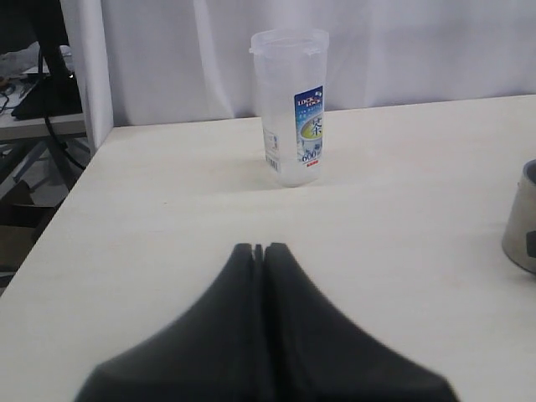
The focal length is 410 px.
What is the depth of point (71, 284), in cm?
38.6
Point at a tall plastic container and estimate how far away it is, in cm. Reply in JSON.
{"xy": [291, 56], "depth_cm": 40.8}
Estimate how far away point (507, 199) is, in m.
0.445
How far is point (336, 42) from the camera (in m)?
0.626
